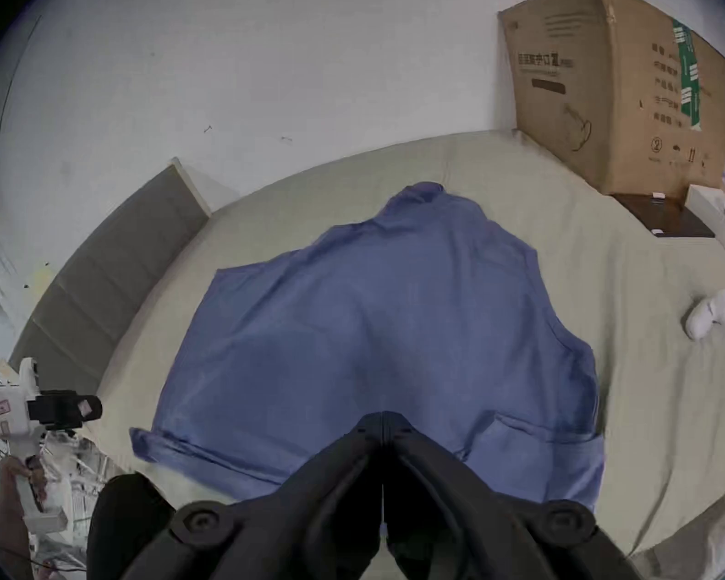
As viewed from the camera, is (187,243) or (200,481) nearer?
(200,481)

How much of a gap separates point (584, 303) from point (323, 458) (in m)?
0.353

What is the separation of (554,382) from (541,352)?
0.039 metres

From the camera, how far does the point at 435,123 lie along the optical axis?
859 millimetres

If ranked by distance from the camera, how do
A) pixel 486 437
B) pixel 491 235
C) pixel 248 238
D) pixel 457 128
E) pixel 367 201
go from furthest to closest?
pixel 457 128 → pixel 248 238 → pixel 367 201 → pixel 491 235 → pixel 486 437

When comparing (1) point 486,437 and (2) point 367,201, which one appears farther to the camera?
(2) point 367,201

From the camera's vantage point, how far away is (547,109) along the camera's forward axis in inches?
20.38

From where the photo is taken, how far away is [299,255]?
0.502m

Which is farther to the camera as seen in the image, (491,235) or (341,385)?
(491,235)

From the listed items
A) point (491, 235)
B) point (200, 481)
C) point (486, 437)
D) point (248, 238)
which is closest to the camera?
point (486, 437)

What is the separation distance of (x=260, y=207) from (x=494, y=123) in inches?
37.85

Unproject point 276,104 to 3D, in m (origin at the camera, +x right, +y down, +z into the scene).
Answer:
(-0.359, -0.754, 0.854)

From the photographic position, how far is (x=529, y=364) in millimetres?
237

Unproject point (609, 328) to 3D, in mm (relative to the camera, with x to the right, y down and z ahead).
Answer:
(299, 40, 217)

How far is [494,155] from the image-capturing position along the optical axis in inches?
24.50

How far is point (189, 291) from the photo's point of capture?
64.0 centimetres

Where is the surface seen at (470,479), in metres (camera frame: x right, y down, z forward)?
(0.029, 0.052, 0.055)

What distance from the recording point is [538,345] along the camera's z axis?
24.7 cm

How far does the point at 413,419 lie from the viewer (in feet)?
0.797

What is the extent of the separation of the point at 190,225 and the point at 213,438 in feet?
3.745

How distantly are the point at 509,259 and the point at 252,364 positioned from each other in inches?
16.60

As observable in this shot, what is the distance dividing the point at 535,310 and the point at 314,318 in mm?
314

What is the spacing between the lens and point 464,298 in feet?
1.070
